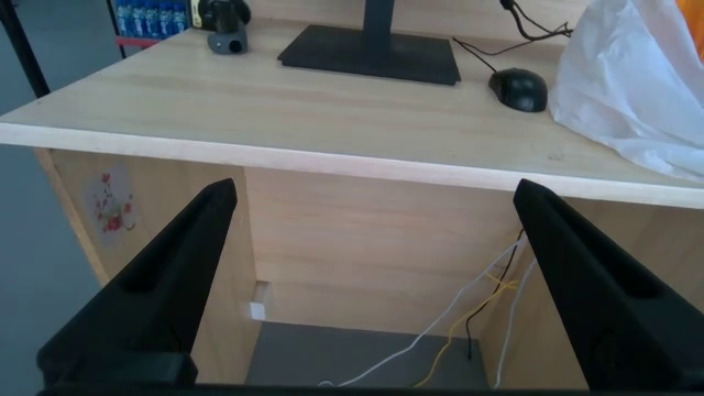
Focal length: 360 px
Prompt: Taking the point at <407, 85> as the closer one, how much farther is the point at <440, 287> in inches? Just the number.
Response: 23.4

Prompt: Out of the point at <480, 332> and the point at <333, 84>, which one is the farther away?
Response: point at <480, 332>

Prompt: Which of the point at <693, 223> and the point at <97, 175> is the camera farther from?
Response: point at <693, 223>

Prompt: At what distance from the camera does the point at <185, 232> appear in inches? Just the number.
Response: 3.9

Prompt: how far is it the point at <97, 175> to the point at <407, 85>
Answer in inches. Just the number.
Response: 14.5

